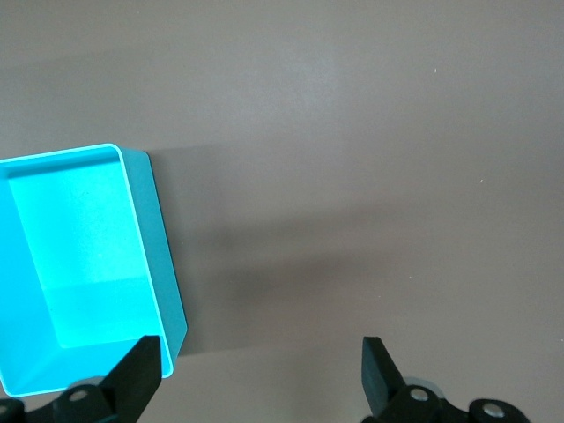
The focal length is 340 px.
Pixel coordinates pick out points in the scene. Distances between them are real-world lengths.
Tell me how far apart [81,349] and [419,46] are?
701mm

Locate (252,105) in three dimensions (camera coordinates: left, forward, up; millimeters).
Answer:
(46, 489, 158)

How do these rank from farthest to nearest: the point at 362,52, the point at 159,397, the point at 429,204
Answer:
the point at 159,397 → the point at 429,204 → the point at 362,52

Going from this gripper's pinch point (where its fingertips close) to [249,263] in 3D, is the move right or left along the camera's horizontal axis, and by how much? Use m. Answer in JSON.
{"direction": "left", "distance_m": 0.044}

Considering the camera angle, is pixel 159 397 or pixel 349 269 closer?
pixel 349 269

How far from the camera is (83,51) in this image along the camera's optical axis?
47.8 centimetres

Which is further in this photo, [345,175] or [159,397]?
[159,397]

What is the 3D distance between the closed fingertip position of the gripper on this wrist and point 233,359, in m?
0.451

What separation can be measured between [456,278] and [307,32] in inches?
16.97

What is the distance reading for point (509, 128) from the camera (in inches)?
19.30

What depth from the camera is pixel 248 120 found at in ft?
1.619

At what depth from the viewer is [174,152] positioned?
0.504m

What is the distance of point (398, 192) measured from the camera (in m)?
0.511

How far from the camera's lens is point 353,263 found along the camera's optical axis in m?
0.535

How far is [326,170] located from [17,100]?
0.462 metres

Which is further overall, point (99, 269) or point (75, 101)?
point (99, 269)

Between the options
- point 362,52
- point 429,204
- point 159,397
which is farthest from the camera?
point 159,397

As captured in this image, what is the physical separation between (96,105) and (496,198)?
0.608 meters

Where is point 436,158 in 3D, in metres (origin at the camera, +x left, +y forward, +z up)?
(-0.223, 0.500, 0.084)

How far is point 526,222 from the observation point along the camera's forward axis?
518 millimetres

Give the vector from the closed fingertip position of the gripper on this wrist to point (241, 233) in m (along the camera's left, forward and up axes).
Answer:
(0.057, 0.363, 0.035)

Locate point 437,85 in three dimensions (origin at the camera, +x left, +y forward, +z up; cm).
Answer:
(-21.6, 48.0, 18.3)

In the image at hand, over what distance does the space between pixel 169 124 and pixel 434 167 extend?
39.3 centimetres

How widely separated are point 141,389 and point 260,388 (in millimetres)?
507

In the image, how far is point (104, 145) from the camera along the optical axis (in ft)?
1.298

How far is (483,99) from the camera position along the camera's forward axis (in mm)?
483

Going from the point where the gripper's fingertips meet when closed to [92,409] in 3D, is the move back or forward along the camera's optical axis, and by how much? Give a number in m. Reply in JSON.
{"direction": "back", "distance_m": 0.067}
